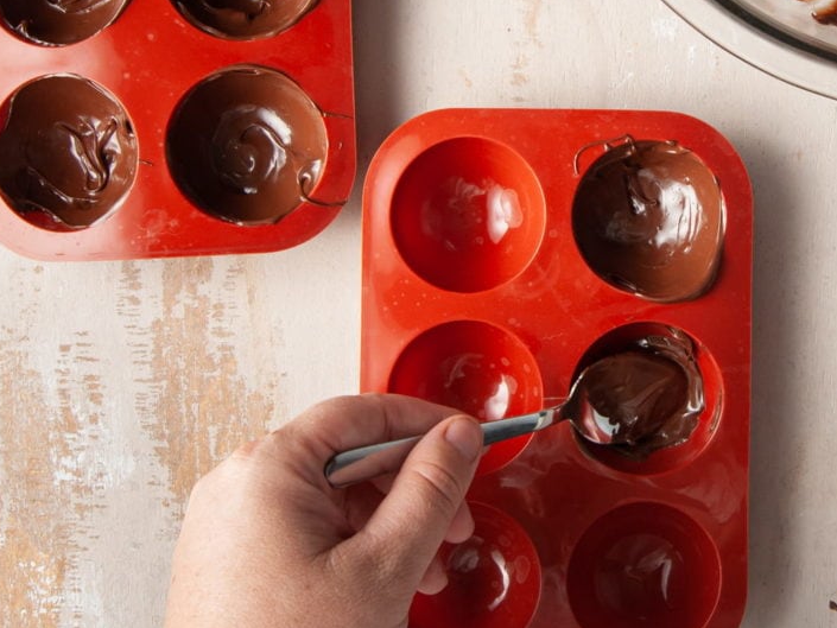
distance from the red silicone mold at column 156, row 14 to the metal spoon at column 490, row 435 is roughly 213 millimetres
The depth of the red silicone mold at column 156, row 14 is 587 millimetres.
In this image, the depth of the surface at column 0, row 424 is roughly 624 millimetres.
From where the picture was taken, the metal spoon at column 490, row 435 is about 555 millimetres away.
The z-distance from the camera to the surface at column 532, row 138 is 583 millimetres.
